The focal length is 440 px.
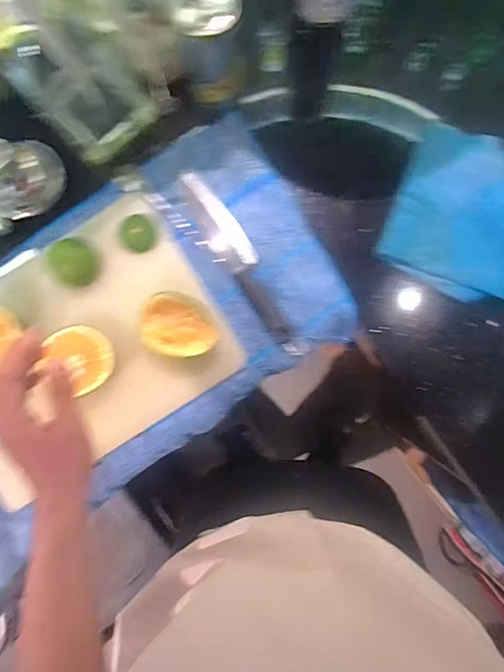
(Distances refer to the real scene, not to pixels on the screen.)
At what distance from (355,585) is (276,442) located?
3.439 feet

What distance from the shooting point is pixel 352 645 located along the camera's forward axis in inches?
10.09

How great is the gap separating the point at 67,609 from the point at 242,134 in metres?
0.525

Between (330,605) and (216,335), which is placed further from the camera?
(216,335)

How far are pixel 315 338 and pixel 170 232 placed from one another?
218mm

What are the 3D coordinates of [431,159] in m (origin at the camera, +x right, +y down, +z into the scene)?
(0.220, -0.215, 0.536)

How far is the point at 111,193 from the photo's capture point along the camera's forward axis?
547 millimetres

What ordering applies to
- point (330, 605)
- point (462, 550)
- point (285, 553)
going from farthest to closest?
point (462, 550) > point (285, 553) > point (330, 605)

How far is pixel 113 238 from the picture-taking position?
52.6 centimetres

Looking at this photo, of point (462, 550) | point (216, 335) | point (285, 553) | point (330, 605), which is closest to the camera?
point (330, 605)

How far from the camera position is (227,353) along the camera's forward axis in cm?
53.2

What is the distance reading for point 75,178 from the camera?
1.790 ft

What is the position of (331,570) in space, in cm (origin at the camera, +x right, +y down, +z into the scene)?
(6.1, 18.1, 32.5)

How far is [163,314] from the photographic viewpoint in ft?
1.626

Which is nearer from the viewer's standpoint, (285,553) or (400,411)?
(285,553)

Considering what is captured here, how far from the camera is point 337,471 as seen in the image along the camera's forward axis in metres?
1.313

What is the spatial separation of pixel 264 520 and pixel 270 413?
37.62 inches

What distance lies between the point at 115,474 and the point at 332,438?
90.1 centimetres

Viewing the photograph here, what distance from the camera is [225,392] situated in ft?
1.804

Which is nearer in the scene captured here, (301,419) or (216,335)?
(216,335)

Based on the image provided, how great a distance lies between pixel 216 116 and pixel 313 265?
0.214m

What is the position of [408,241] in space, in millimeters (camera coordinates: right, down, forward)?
(193, -115, 534)

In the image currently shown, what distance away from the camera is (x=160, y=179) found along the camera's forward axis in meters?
0.531
